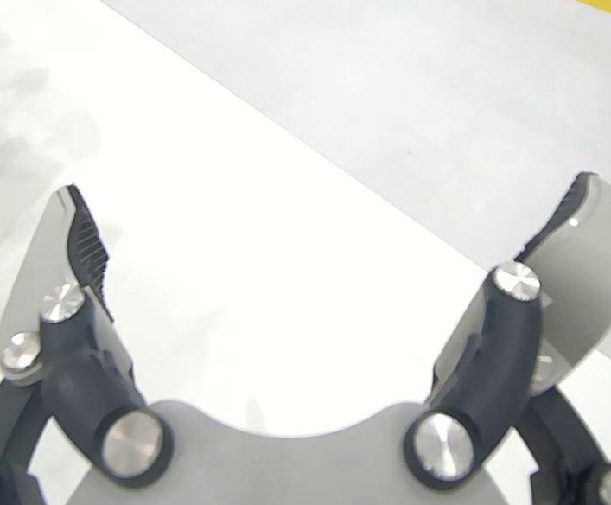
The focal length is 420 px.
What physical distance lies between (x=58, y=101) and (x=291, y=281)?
36.3cm

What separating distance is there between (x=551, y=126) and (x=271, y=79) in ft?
2.822

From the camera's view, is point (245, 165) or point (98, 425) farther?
point (245, 165)

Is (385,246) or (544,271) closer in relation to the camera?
(544,271)

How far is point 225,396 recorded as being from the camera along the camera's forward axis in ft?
1.100

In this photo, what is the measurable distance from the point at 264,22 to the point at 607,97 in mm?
1165

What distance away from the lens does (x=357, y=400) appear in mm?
324

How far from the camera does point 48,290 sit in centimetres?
9.0

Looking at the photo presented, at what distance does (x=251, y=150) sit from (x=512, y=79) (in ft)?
3.696

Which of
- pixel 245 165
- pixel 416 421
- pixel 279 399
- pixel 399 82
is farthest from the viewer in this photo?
pixel 399 82

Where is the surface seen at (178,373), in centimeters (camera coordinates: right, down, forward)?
(-10.0, 9.0, 34.5)

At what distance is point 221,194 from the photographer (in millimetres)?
401

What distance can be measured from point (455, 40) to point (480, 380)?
1488 mm

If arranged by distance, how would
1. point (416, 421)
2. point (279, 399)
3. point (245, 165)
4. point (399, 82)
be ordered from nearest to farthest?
point (416, 421)
point (279, 399)
point (245, 165)
point (399, 82)

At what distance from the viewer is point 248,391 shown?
335 mm

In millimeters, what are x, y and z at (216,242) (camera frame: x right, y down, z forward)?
(-83, -11, 382)

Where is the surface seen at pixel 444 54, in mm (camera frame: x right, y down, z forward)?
(459, -648, 1249)

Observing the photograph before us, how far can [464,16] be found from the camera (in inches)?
51.84

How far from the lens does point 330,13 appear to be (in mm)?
1366

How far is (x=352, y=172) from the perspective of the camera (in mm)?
1100

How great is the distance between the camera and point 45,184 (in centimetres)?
42.1

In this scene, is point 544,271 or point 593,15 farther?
point 593,15

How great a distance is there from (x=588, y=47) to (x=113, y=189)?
59.87 inches
